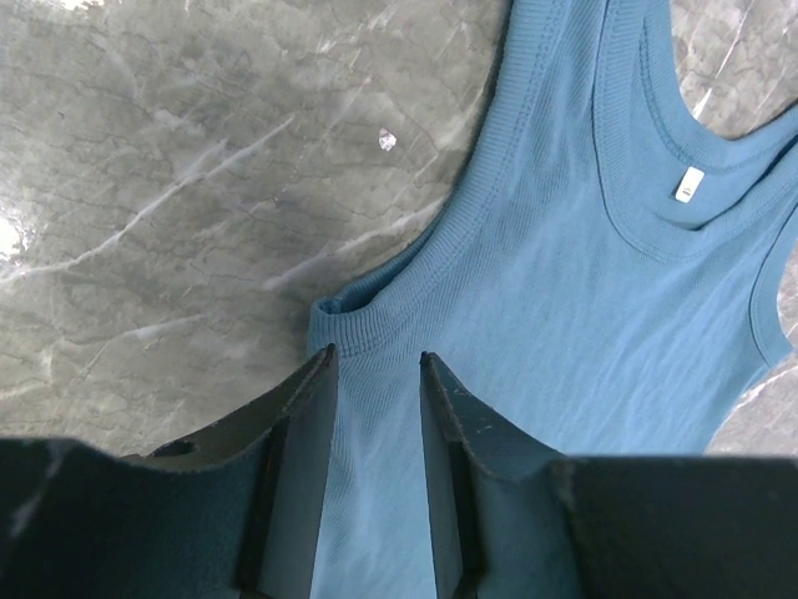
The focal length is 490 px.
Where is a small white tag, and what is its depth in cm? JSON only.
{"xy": [688, 186], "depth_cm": 24.8}
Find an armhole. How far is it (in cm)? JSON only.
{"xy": [774, 346], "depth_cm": 34.3}
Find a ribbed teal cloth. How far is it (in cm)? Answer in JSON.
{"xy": [602, 306], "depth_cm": 26.3}
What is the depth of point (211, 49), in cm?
13.5
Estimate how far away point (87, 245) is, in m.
0.141
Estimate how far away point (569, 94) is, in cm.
19.4
